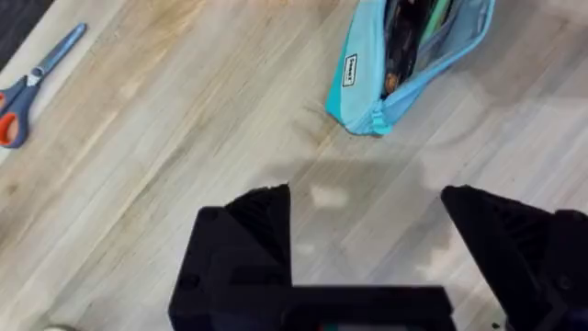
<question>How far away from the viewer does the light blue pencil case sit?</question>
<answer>13.3 inches</answer>
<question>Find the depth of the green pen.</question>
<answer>13.6 inches</answer>
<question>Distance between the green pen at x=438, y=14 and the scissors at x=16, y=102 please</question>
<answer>21.0 inches</answer>
